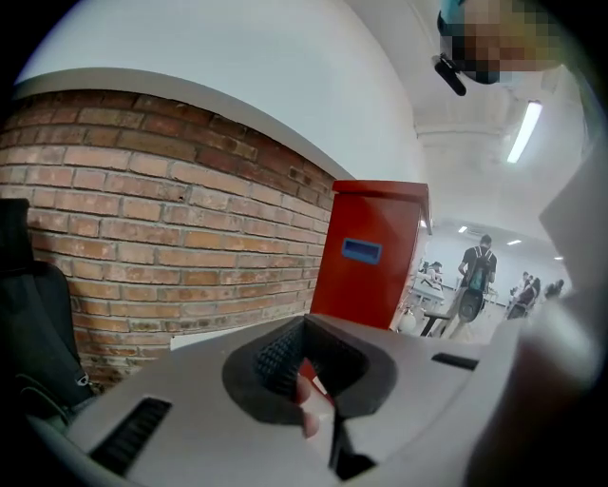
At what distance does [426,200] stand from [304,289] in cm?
62.0

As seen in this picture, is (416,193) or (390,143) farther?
(390,143)

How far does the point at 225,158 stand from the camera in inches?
13.93

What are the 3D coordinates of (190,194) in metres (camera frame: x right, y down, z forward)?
(-0.303, -0.135, 0.319)

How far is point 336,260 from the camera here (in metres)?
0.294

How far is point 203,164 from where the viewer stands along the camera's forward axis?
0.321 metres

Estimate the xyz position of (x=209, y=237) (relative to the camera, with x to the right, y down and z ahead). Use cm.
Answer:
(-27.2, -2.1, 37.7)

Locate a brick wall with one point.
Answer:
[142, 209]

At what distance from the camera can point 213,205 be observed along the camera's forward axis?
0.367 m

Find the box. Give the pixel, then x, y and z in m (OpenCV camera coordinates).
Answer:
(371, 256), at (0.124, 0.021, 0.242)

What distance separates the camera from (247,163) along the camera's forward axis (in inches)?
15.70

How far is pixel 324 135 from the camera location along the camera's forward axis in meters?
0.392

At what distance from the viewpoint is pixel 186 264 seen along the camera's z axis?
34.5 cm

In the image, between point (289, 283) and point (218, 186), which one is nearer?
point (218, 186)

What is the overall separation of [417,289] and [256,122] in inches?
94.43

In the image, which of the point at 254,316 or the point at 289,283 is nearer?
the point at 254,316

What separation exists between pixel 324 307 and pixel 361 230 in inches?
7.33

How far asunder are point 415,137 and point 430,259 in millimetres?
3339

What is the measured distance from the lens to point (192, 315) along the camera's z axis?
0.370 m

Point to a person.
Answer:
[475, 272]
